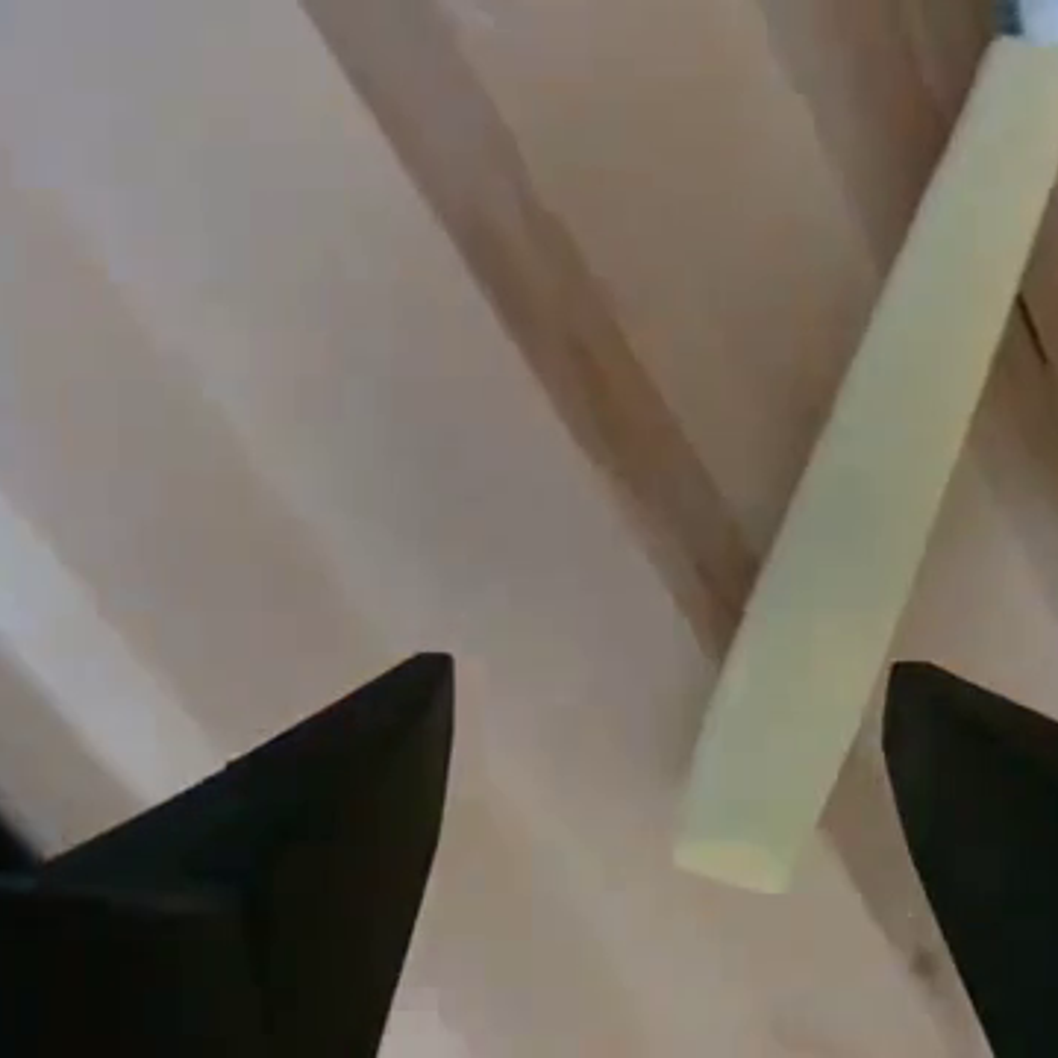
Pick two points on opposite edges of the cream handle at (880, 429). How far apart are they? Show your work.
True size ≈ 1.5 cm
Edge pixels: (834, 411), (957, 459)
Apparent size = √((957 - 834)² + (459 - 411)²) = 132 px
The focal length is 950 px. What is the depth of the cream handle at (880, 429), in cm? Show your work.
Depth = focal length · true size / apparent size = 950 · 1.5 / 132 = 10.8 cm
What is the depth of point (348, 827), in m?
0.069
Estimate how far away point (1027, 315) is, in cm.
11.2
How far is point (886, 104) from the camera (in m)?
0.105
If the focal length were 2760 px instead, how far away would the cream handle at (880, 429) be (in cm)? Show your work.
Depth = focal length · true size / apparent size = 2760 · 1.5 / 132 = 31.4 cm
